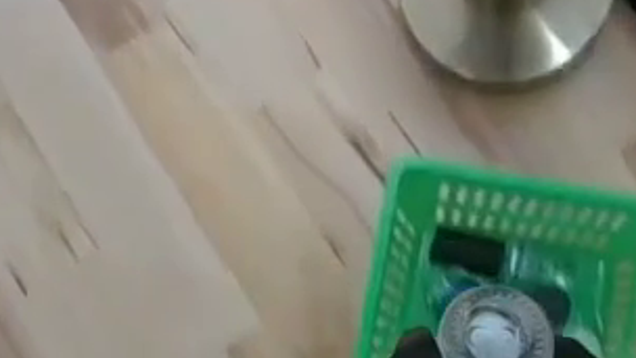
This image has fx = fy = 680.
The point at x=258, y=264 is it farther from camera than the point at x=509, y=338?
yes
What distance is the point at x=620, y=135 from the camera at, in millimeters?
303 millimeters
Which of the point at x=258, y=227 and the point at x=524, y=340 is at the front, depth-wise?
the point at x=524, y=340
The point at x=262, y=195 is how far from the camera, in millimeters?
320 millimeters
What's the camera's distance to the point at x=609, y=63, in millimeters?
312 millimeters
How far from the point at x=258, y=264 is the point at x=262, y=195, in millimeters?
32 millimeters
